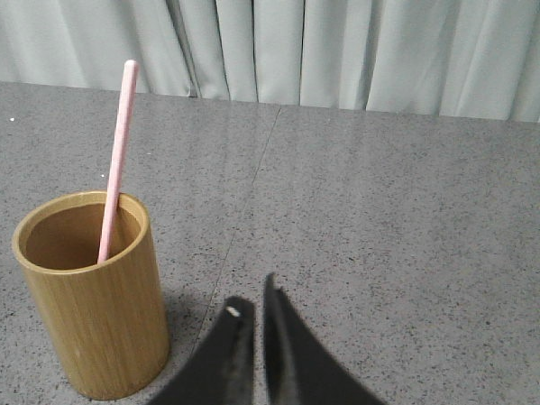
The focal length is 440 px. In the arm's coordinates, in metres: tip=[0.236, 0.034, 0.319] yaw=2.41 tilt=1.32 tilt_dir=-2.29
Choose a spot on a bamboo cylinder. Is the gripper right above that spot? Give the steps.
Bamboo cylinder: pixel (102, 311)
Going straight down, the gripper lands at: (259, 328)
Offset right in the image ≈ -0.098 m
Offset up in the image ≈ 0.109 m
Image right, in the arm's axes = (cos(yaw), sin(yaw)) = (cos(2.41), sin(2.41)) = (-0.744, 0.668)
Image up, in the arm's axes = (-sin(yaw), cos(yaw)) = (-0.668, -0.744)
Move = offset right × image right + offset up × image up = -0.098 × (-0.744, 0.668) + 0.109 × (-0.668, -0.744) = (0.000, -0.147) m
New position = tip + move = (0.236, 0.034) + (0.000, -0.147) = (0.236, -0.113) m
Length of the move = √(0.000² + (-0.147)²) = 0.147 m
Lined up (within 0.02 m)? 0.147 ≥ 0.02, so no
